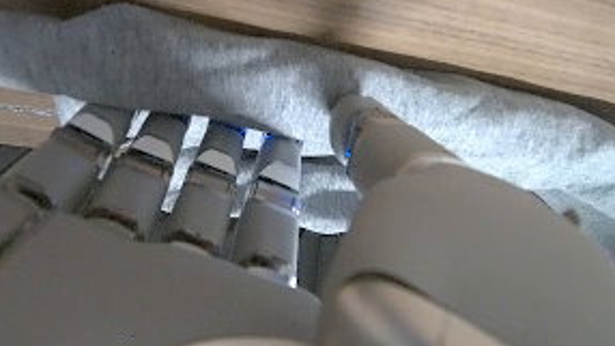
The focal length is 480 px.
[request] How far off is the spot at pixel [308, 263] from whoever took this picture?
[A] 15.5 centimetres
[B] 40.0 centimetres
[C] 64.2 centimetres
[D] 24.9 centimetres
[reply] C
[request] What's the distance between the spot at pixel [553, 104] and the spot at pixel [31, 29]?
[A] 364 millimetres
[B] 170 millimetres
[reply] B
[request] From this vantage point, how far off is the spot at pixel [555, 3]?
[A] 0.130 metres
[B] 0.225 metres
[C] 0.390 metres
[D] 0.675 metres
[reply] A
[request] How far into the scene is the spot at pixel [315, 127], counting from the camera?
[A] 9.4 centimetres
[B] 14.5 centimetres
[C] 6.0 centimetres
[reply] B
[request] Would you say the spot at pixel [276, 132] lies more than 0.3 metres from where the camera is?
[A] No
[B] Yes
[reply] A
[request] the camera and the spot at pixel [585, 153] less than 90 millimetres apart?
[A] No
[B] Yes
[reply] A
